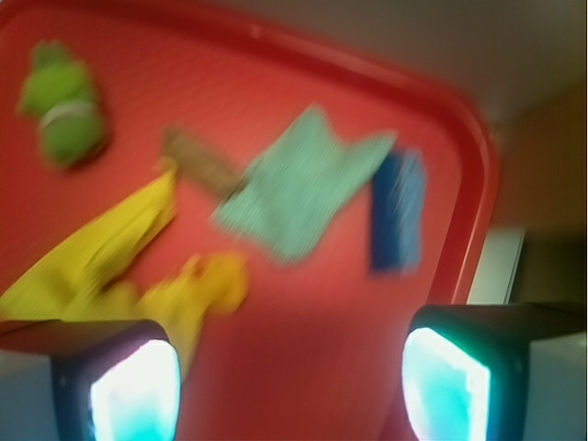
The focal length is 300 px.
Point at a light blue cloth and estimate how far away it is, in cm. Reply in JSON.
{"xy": [310, 172], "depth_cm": 20.8}
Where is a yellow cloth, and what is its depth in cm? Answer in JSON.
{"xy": [64, 287], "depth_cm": 18.0}
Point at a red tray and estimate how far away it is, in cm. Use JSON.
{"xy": [303, 365], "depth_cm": 19.8}
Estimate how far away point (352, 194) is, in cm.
20.6
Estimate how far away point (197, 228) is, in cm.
20.0
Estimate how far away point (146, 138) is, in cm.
20.3
